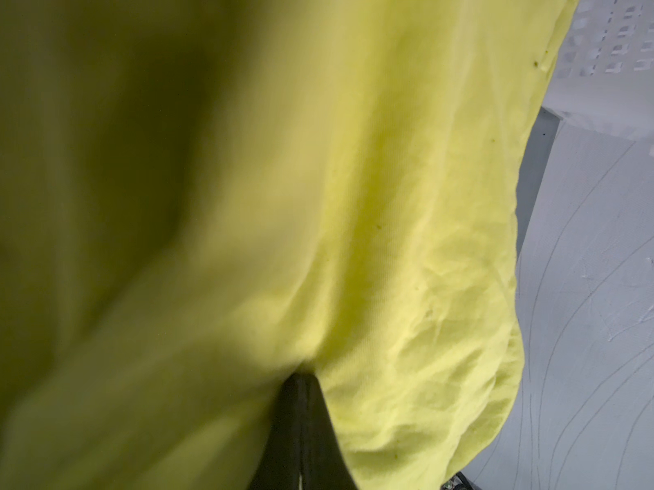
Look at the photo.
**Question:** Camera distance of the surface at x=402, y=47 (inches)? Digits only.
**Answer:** 2.5

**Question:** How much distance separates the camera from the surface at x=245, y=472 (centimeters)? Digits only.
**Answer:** 8.0

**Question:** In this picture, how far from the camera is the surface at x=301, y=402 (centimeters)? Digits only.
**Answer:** 8.0

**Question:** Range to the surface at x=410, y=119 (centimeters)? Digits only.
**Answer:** 6.9

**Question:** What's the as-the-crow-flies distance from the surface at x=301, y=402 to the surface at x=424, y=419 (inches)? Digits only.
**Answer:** 2.9

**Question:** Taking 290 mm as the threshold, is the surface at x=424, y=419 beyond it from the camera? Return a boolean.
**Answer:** false

